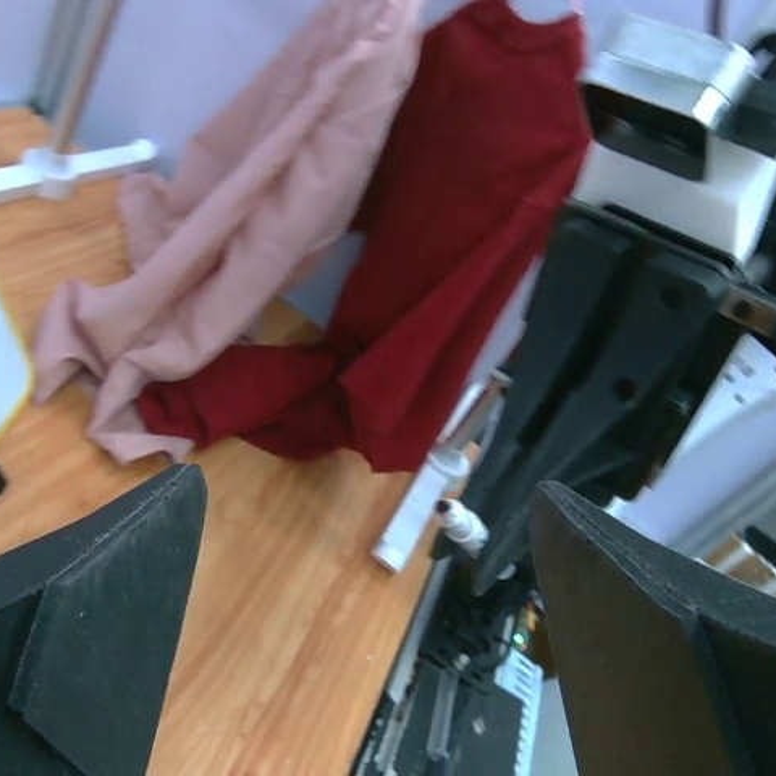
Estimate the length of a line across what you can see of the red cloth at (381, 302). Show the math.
Physical size ≈ 41.2 cm
Edge pixels: (266, 448), (581, 52)
Size in pixels = sqrt((581 - 266)^2 + (448 - 52)^2) = 506 px
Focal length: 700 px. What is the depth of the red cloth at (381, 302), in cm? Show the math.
Distance from the camera = focal length * physical size / size in pixels = 700 * 41.2 / 506 = 57.0 cm
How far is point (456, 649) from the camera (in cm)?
58.6
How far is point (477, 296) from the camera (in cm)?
46.4
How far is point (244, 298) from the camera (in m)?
0.50
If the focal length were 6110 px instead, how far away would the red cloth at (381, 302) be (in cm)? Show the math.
Distance from the camera = focal length * physical size / size in pixels = 6110 * 41.2 / 506 = 497.5 cm
